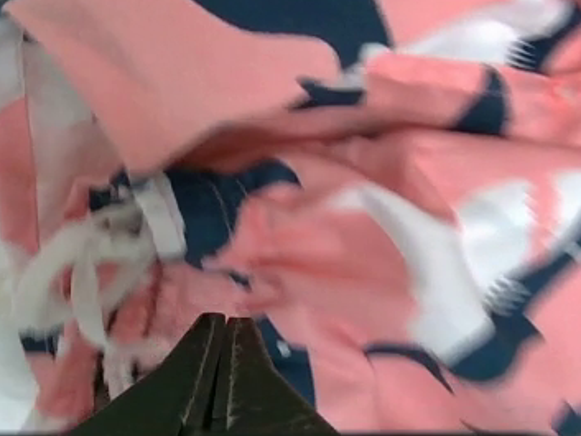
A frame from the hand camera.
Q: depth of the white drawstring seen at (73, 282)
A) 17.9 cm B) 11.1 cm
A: A
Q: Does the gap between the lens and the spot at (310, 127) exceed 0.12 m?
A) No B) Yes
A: B
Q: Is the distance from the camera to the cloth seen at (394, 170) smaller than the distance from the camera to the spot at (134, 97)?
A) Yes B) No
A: B
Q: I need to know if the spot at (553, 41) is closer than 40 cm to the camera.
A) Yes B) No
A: A
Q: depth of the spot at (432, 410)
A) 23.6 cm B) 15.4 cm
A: A
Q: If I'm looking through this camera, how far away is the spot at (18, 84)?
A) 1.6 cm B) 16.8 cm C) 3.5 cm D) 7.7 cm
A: B
